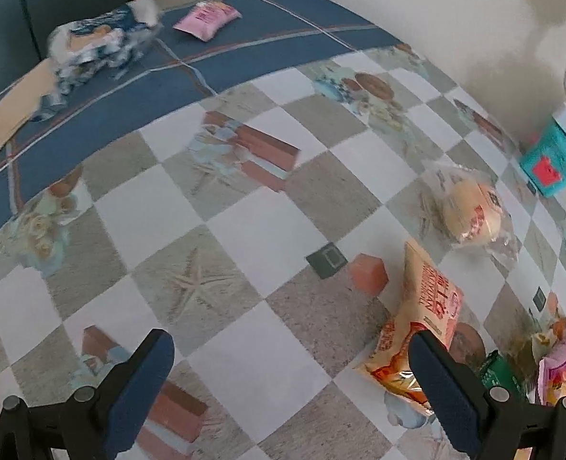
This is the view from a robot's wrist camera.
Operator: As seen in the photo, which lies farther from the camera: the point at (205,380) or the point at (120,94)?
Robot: Probably the point at (120,94).
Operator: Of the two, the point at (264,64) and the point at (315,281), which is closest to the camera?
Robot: Pretty sure it's the point at (315,281).
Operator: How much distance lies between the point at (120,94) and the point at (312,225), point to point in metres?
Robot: ~0.235 m
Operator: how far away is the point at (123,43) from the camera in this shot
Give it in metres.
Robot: 0.225 m.
